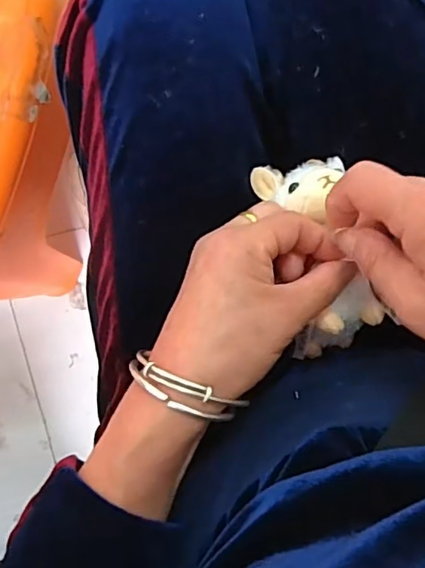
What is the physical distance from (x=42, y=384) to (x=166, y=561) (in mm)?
554

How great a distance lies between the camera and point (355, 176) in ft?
0.874

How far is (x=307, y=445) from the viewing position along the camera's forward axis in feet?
0.974

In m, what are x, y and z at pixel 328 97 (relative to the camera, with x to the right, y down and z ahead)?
(0.068, -0.110, 0.322)

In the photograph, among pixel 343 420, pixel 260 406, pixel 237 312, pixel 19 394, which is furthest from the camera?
pixel 19 394

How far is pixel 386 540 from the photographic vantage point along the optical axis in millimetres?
229

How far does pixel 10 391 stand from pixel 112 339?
1.719ft

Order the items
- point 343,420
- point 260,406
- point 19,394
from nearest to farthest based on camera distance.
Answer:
point 343,420 → point 260,406 → point 19,394

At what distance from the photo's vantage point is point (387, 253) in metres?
0.274

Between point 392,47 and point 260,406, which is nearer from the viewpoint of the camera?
point 392,47

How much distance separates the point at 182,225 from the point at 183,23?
0.373 feet

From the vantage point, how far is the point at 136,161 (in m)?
0.313

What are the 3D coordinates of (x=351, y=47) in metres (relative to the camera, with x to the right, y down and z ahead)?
(0.077, -0.132, 0.304)

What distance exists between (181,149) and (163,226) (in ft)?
0.151

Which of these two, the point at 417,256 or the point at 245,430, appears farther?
the point at 245,430

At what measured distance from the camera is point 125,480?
0.910 feet

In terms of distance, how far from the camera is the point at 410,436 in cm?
29.4

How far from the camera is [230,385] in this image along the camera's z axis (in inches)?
10.93

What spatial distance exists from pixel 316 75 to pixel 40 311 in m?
0.599

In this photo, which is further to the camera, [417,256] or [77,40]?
[77,40]

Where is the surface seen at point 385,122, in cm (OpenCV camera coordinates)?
(9.9, -9.3, 31.5)

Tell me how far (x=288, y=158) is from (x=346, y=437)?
0.176 metres

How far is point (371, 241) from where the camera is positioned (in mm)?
283
